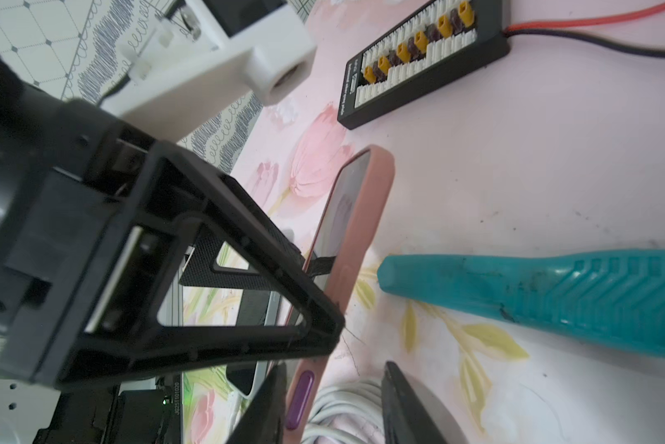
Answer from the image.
(1) Quick check: fingertips to the phone seen at x=338, y=281, along the approach axis, how far? In centimetres, please. Digits only.
Solution: 2.3
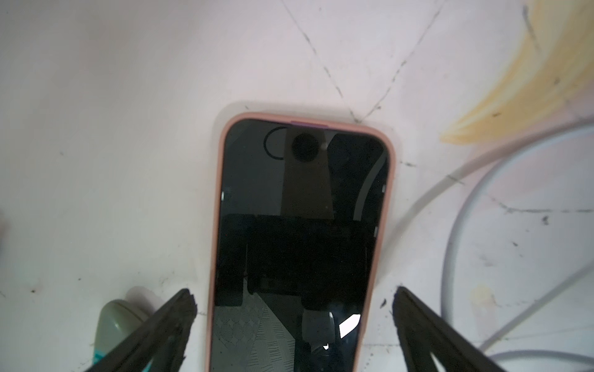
(2) Quick check: fingertips to the phone seen at x=306, y=174, along the approach axis, how far? In centimetres, please. Digits only.
Solution: 2.0
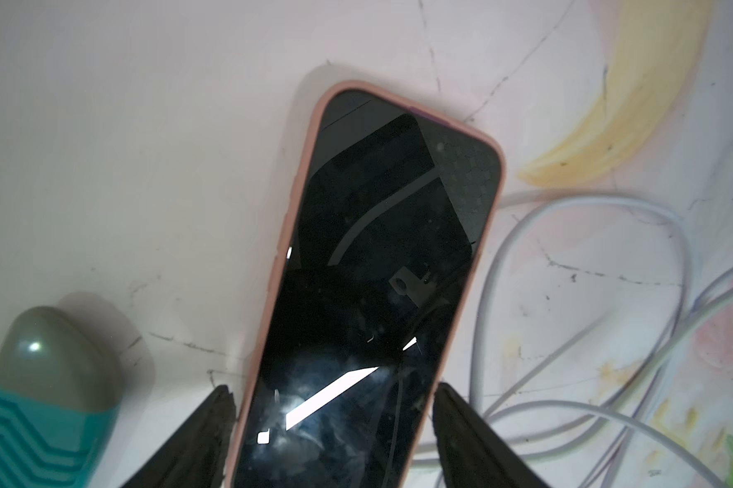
(3) Quick check: fingertips to the pink-cased phone seen at x=411, y=106, along the approach axis, how far? In centimetres, please. Digits only.
Solution: 3.3
